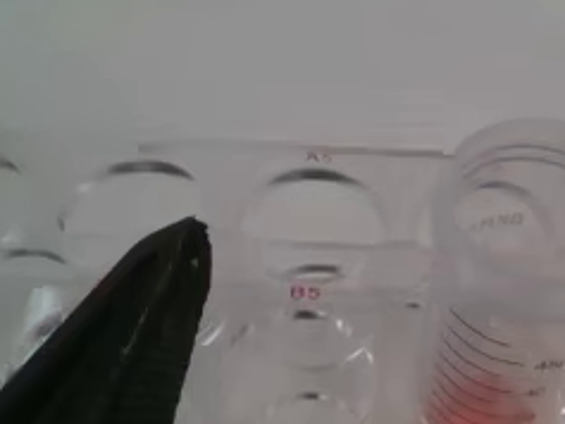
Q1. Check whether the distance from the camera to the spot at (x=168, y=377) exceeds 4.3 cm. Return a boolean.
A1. True

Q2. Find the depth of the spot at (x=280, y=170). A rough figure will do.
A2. ~17 cm

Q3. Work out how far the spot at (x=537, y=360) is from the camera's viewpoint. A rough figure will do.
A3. ~11 cm

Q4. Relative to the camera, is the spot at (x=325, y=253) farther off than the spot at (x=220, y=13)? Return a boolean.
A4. False

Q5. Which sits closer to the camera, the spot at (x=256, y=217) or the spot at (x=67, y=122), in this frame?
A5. The spot at (x=256, y=217)

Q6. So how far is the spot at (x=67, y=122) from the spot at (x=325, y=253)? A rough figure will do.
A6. ~15 cm

